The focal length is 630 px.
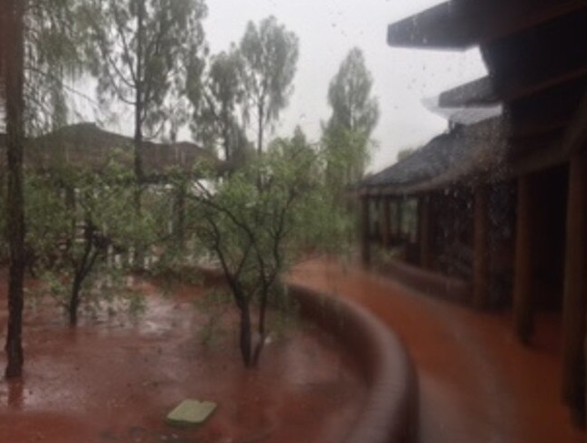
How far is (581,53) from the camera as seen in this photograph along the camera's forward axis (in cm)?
524

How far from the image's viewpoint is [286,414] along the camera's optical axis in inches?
257

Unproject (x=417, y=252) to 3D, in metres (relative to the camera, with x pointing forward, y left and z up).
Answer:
(16.23, -3.19, -0.79)

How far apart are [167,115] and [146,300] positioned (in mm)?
10662

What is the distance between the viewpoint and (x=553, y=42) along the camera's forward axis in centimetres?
537

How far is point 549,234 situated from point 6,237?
335 inches

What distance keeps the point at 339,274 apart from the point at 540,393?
8941mm

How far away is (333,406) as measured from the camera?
6727 mm

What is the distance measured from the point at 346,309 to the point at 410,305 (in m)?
3.07

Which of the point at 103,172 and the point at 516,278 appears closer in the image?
the point at 516,278

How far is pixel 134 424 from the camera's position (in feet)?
20.5

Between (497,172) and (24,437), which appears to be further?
(497,172)

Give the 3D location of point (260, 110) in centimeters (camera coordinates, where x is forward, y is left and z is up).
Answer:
(2424, 128, 427)

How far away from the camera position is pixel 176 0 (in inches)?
778

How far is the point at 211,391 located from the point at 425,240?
8.26 metres

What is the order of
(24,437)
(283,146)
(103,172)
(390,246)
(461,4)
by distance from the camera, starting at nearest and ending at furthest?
(461,4), (24,437), (283,146), (103,172), (390,246)

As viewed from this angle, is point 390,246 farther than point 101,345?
Yes

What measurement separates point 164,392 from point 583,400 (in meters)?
4.38

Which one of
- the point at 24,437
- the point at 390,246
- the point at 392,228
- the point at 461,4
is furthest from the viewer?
the point at 392,228

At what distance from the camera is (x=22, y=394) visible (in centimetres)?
697

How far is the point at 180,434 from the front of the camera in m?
6.03

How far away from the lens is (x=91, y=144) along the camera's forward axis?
26.3ft

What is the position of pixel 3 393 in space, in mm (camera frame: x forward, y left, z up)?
(6975, 3219, -1905)
